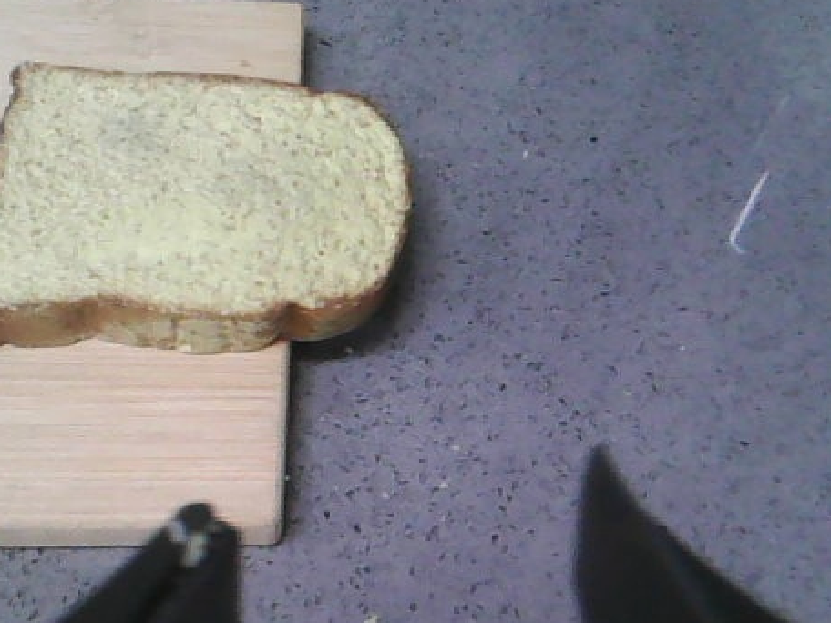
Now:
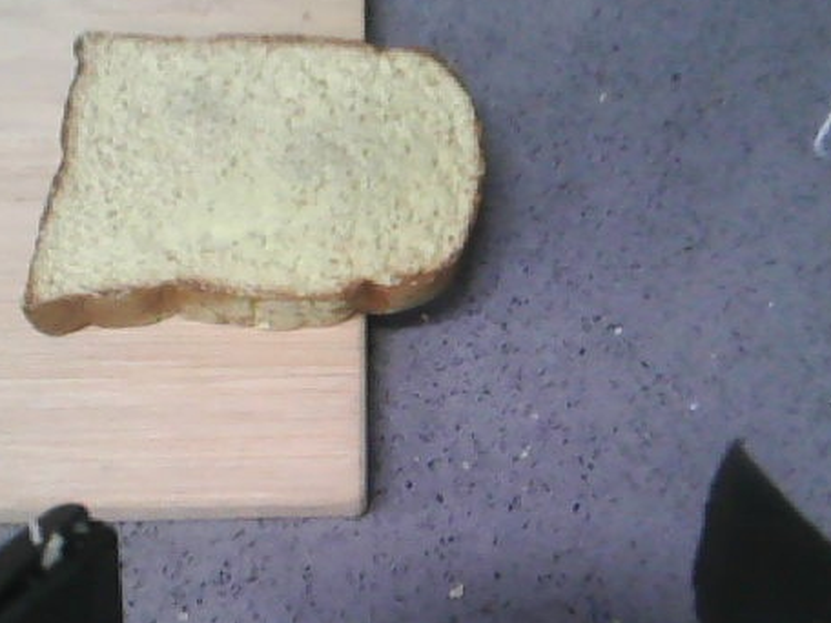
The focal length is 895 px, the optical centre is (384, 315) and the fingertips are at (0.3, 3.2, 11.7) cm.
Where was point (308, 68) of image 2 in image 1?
[243, 105]
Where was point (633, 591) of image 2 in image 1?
[549, 622]
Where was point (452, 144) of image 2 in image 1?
[380, 181]
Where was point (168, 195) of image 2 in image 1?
[95, 217]
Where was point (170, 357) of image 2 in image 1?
[86, 378]
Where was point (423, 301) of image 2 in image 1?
[347, 329]
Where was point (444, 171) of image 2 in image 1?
[371, 205]
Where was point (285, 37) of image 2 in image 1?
[222, 76]
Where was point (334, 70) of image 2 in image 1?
[268, 108]
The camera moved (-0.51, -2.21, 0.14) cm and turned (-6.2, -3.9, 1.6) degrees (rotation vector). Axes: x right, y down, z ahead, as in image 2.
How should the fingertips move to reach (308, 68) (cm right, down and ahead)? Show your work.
In image 1: (243, 105)
Lens distortion: small
With the camera's turn undone = (243, 105) rotated by (6.2, 3.9, -1.6) degrees = (294, 5)
Shift in y = 5 - 68 = -63 px
Pixels from centre = 5 - 315 = -310 px
Depth = (focal length * move down - pixels from centre * move ahead) / shift = (895 * (-2.21) - (-310) * 0.14) / (-63) = (-1977.95 - (-43.4)) / (-63) = -1934.55 / (-63) = 30.7 cm
Right of the camera = (x - centre x) * depth / focal length = (308 - 384) * 30.7 / 895 = -2.6 cm
Down from the camera = (y - centre y) * depth / focal length = (68 - 315) * 30.7 / 895 = -8.5 cm
From the fingertips = (right, down, depth) - fingertips = (-2.6, -8.5, 30.7) - (0.3, 3.2, 11.7) = (-2.9, -11.7, 19.0) cm
If I closed now, would that point be between the fingertips? no
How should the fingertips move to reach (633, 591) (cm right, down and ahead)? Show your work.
In image 1: (549, 622)
Lens distortion: small
With the camera's turn undone = (549, 622) rotated by (6.2, 3.9, -1.6) degrees = (614, 516)
Shift in y = 516 - 591 = -75 px
Pixels from centre = 516 - 315 = 201 px
Depth = (focal length * move down - pixels from centre * move ahead) / shift = (895 * (-2.21) - 201 * 0.14) / (-75) = (-1977.95 - 28.14) / (-75) = -2006.09 / (-75) = 26.7 cm
Right of the camera = (x - centre x) * depth / focal length = (633 - 384) * 26.7 / 895 = 7.4 cm
Down from the camera = (y - centre y) * depth / focal length = (591 - 315) * 26.7 / 895 = 8.2 cm
From the fingertips = (right, down, depth) - fingertips = (7.4, 8.2, 26.7) - (0.3, 3.2, 11.7) = (7.1, 5.0, 15.0) cm
If I closed now, would that point be between the fingertips? no
